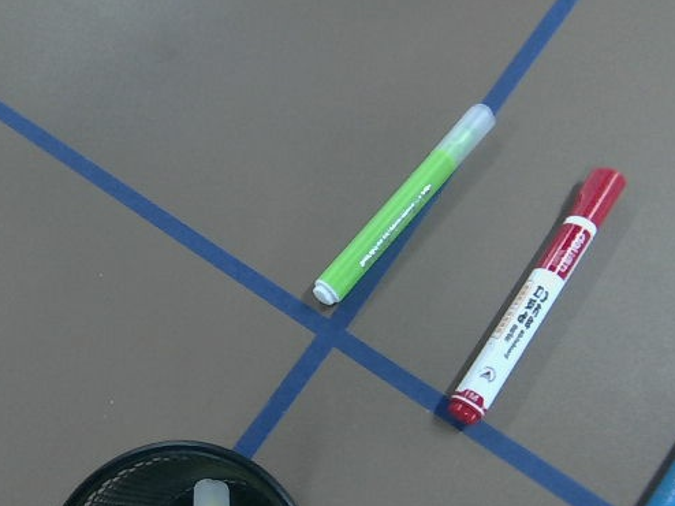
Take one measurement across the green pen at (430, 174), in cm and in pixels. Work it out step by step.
Physical span ≈ 13.5 cm
Edges: (320, 299), (490, 108)
Span in pixels = √((490 − 320)² + (299 − 108)²) = 256 px
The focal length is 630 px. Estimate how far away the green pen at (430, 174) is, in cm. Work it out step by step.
Distance from the camera = focal length × physical span / span in pixels = 630 × 13.5 / 256 = 33.2 cm
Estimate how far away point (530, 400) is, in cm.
28.8
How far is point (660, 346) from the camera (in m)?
0.289
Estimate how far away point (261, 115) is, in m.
0.358
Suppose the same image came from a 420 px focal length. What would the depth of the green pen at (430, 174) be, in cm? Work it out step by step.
Distance from the camera = focal length × physical span / span in pixels = 420 × 13.5 / 256 = 22.1 cm
